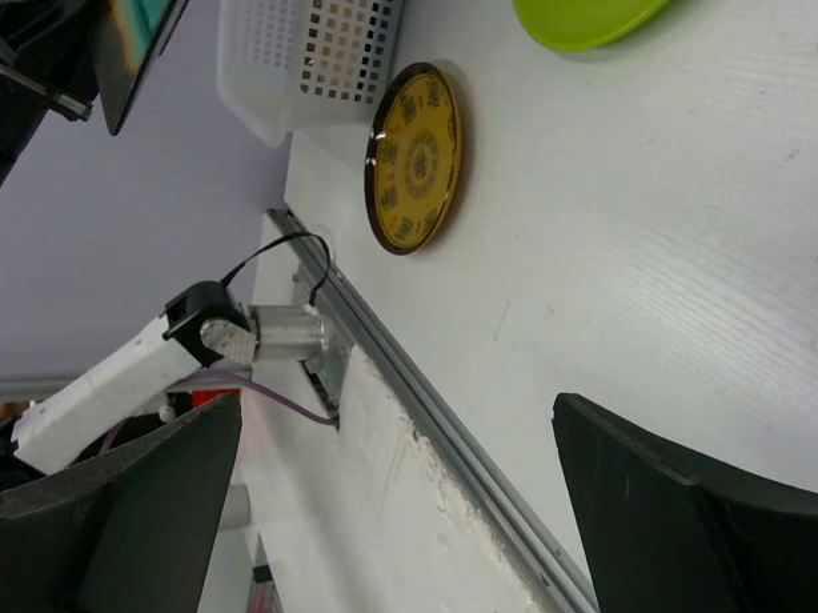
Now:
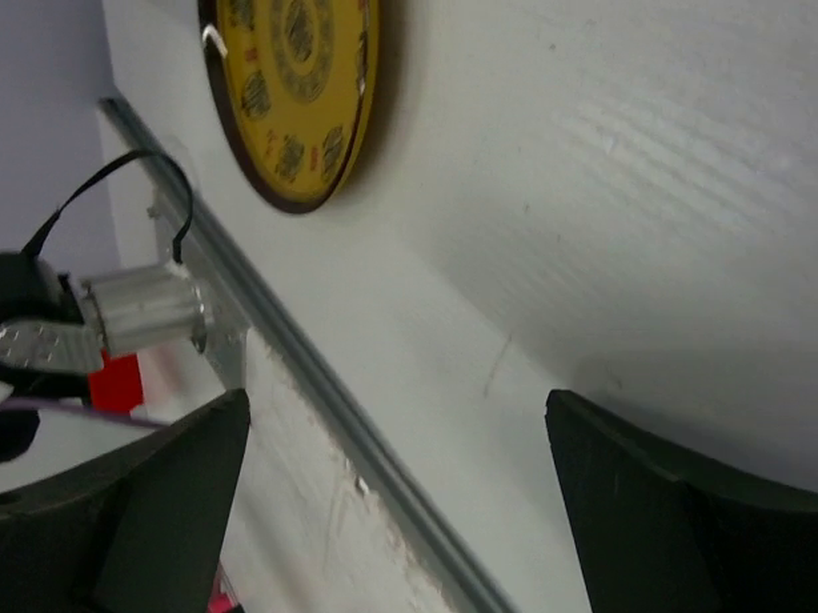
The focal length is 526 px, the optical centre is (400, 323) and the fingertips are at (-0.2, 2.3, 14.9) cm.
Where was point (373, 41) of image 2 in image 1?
[457, 169]
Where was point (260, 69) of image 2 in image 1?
[394, 184]
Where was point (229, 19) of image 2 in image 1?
[382, 158]
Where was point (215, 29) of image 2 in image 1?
[374, 160]
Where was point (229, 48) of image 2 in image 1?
[379, 172]
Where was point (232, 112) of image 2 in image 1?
[374, 204]
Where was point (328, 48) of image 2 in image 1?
[434, 172]
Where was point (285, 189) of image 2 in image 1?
[399, 243]
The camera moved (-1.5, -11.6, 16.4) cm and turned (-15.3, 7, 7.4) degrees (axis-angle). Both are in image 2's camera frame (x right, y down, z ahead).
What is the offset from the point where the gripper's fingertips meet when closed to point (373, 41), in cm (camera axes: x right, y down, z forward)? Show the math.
Same point in image 1: (457, 169)
Lens distortion: small
Without the rotation = (457, 169) rotated by (15.3, -7, -7.4) degrees = (363, -2)
Disparity in y = -2 - 41 = -43 px
Pixels from centre = -2 - 323 = -325 px
Depth = (focal length · move down - pixels from centre · move ahead) / disparity = (526 · (-11.6) - (-325) · 16.4) / (-43) = (-6101.6 - (-5330)) / (-43) = -771.6 / (-43) = 17.9 cm
Right of the camera = (x - centre x) · depth / focal length = (373 - 400) · 17.9 / 526 = -0.9 cm
Down from the camera = (y - centre y) · depth / focal length = (41 - 323) · 17.9 / 526 = -9.6 cm
Offset = (right, down, depth) - fingertips = (-0.9, -9.6, 17.9) - (-0.2, 2.3, 14.9) = (-0.7, -11.9, 3.0) cm
Would the fingertips close on that exact spot? no
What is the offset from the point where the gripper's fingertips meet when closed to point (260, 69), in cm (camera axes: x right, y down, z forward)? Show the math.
Same point in image 1: (394, 184)
Lens distortion: small
Without the rotation = (394, 184) rotated by (15.3, -7, -7.4) degrees = (294, 22)
Disparity in y = 22 - 69 = -47 px
Pixels from centre = 22 - 323 = -301 px
Depth = (focal length · move down - pixels from centre · move ahead) / disparity = (526 · (-11.6) - (-301) · 16.4) / (-47) = (-6101.6 - (-4936.4)) / (-47) = -1165.2 / (-47) = 24.8 cm
Right of the camera = (x - centre x) · depth / focal length = (260 - 400) · 24.8 / 526 = -6.6 cm
Down from the camera = (y - centre y) · depth / focal length = (69 - 323) · 24.8 / 526 = -12.0 cm
Offset = (right, down, depth) - fingertips = (-6.6, -12.0, 24.8) - (-0.2, 2.3, 14.9) = (-6.4, -14.3, 9.9) cm
Would the fingertips close on that exact spot? no
